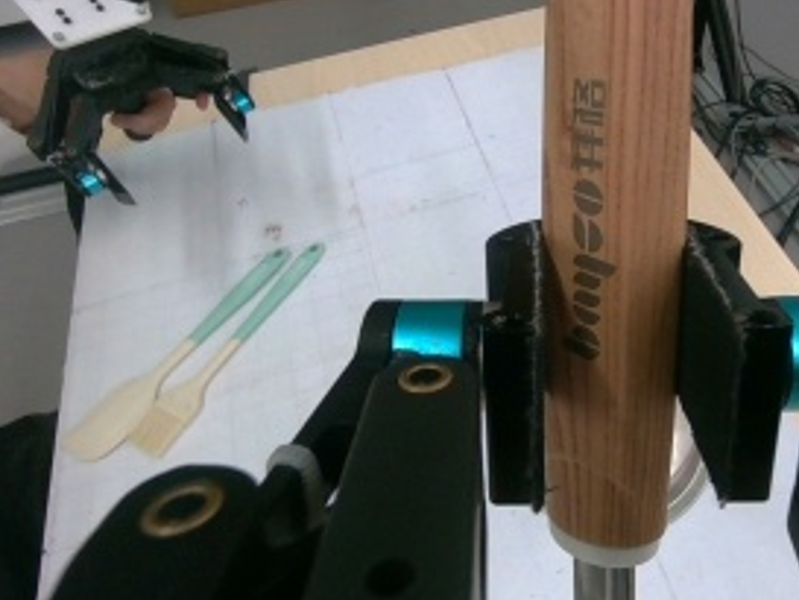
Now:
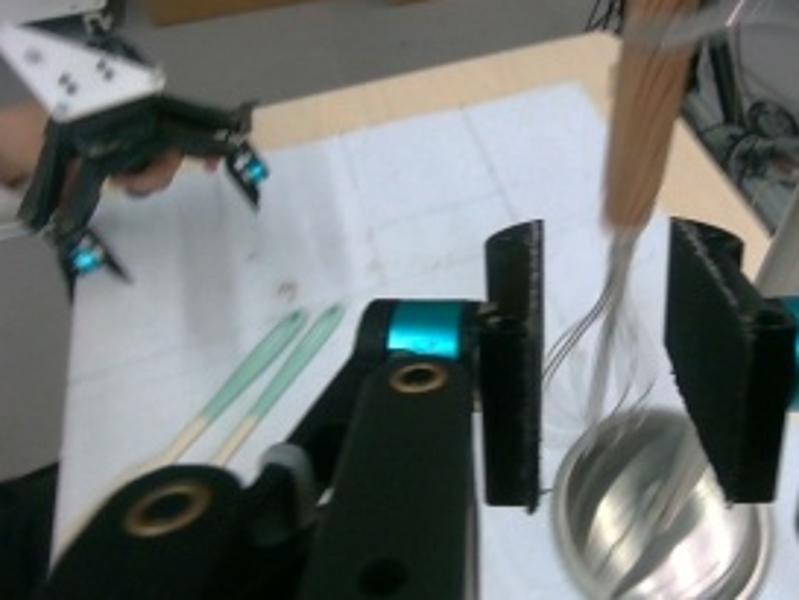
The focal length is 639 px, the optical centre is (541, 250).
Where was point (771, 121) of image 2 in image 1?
[773, 99]
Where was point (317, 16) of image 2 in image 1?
[330, 5]
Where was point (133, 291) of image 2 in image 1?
[134, 232]
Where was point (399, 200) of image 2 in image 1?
[381, 151]
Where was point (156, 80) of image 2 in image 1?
[142, 12]
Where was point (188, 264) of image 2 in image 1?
[184, 209]
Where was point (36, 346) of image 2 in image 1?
[61, 316]
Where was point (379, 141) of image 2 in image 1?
[365, 99]
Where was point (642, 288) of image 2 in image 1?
hidden
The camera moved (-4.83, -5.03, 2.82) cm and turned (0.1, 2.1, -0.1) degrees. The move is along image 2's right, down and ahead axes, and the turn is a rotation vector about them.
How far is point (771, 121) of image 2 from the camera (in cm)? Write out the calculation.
In image 1: (773, 99)
Lens distortion: small
Corrected for the turn = (773, 99) rotated by (-0.1, -2.1, 0.1) degrees = (747, 102)
Parallax in x = 747 − 771 = -24 px
Pixels from centre = 747 − 541 = 206 px
Depth = (focal length × move right − pixels from centre × move ahead) ÷ parallax = (639 × (-4.83) − 206 × 2.82) ÷ (-24) = (-3086.37 − 580.92) ÷ (-24) = -3667.29 ÷ (-24) = 152.8 cm
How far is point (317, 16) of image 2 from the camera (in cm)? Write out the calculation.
In image 1: (330, 5)
Lens distortion: small
Corrected for the turn = (330, 5) rotated by (-0.1, -2.1, 0.1) degrees = (304, 3)
Parallax in x = 304 − 317 = -13 px
Pixels from centre = 304 − 541 = -237 px
Depth = (focal length × move right − pixels from centre × move ahead) ÷ parallax = (639 × (-4.83) − (-237) × 2.82) ÷ (-13) = (-3086.37 − (-668.34)) ÷ (-13) = -2418.03 ÷ (-13) = 186.0 cm
